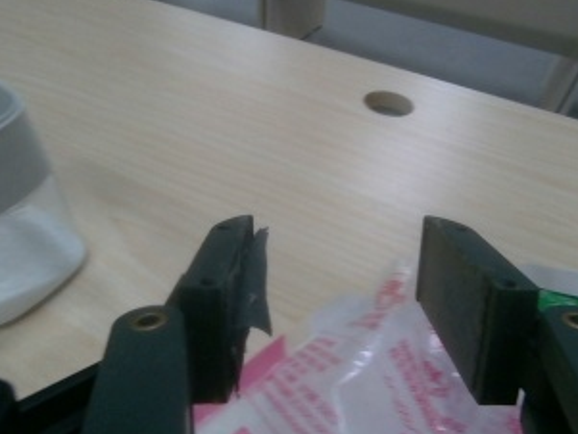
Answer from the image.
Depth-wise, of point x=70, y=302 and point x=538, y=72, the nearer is point x=70, y=302.
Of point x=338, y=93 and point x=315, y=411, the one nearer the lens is point x=315, y=411.
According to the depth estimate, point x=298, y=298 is 24.5 centimeters from the camera.
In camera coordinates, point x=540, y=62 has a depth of 223.4 centimeters.
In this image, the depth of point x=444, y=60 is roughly 215.8 centimeters.
